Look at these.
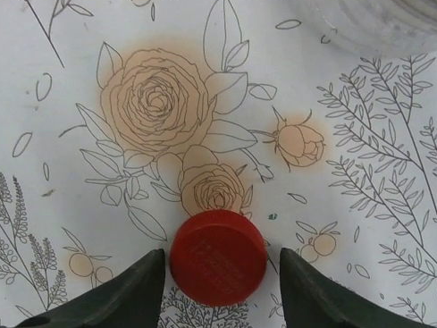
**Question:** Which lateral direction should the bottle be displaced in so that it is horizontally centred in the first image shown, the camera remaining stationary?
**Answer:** left

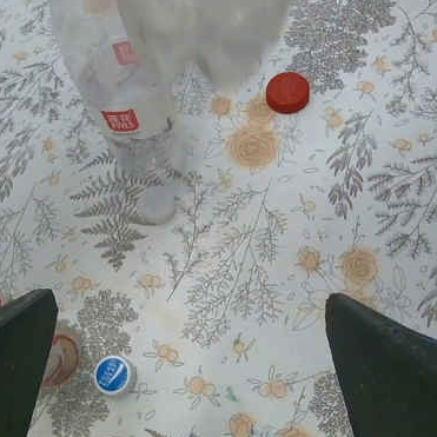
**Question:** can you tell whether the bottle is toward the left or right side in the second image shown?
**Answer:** left

